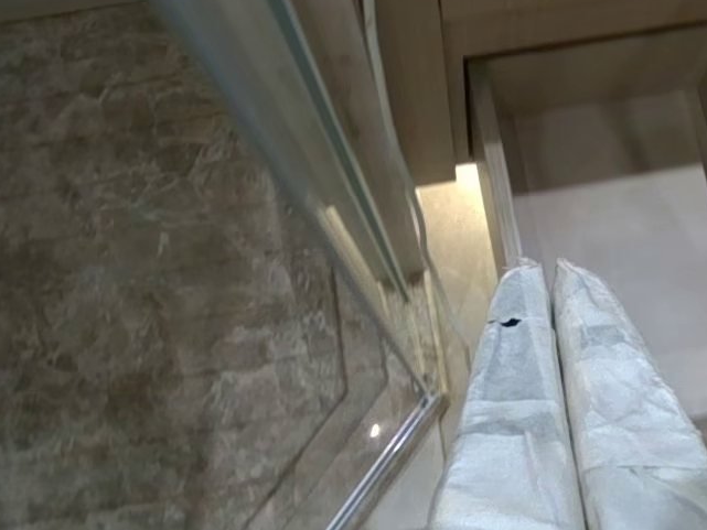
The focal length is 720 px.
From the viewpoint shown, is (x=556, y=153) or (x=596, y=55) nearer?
(x=596, y=55)

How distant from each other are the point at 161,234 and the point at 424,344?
1.385ft

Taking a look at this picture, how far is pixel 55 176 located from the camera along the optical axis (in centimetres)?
116.4

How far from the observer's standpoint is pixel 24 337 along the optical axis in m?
1.08

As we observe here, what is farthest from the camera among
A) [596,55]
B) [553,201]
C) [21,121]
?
[21,121]

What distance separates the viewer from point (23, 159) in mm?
1184

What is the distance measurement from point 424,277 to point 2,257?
0.61 m

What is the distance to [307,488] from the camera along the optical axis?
932mm

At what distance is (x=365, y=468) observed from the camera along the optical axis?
0.92 metres

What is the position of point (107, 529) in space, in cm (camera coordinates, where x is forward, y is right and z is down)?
(95.5, -31.6, 34.5)

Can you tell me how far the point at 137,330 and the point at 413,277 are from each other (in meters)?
0.39

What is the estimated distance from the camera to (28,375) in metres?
1.06

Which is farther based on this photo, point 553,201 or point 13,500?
point 13,500

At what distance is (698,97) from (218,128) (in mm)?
701

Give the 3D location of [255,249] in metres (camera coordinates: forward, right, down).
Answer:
(1.078, -0.143, -0.018)

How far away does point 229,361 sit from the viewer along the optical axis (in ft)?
3.34

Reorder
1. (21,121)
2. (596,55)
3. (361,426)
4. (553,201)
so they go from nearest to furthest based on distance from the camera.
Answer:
(596,55) < (553,201) < (361,426) < (21,121)

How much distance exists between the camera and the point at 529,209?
764 mm

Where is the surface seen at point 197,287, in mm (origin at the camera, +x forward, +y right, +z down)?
(1068, -221, 36)

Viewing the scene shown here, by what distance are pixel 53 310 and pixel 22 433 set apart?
0.574 ft

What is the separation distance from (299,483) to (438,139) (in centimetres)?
48.2

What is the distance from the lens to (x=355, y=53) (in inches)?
20.15

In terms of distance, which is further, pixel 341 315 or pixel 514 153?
pixel 341 315
